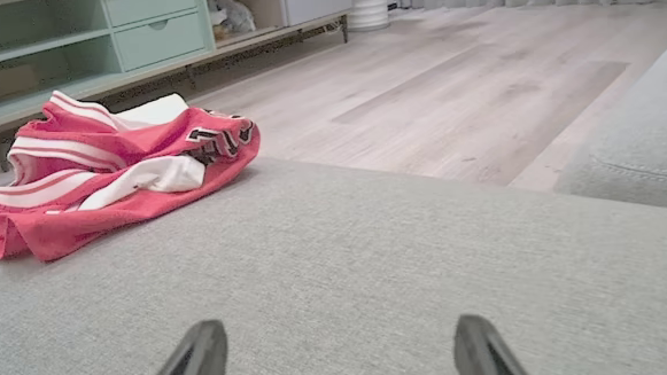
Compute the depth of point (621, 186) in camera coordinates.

52.0 cm

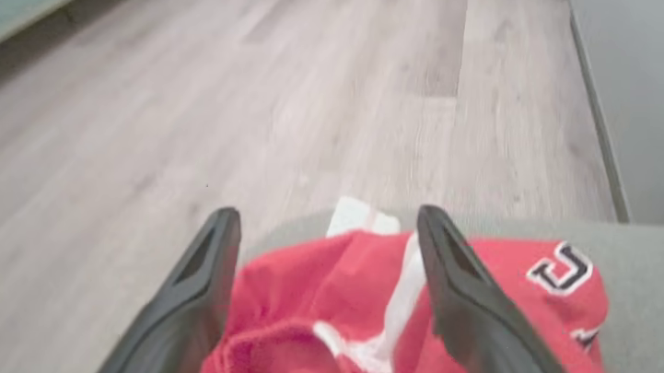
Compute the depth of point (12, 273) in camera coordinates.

86.1 cm

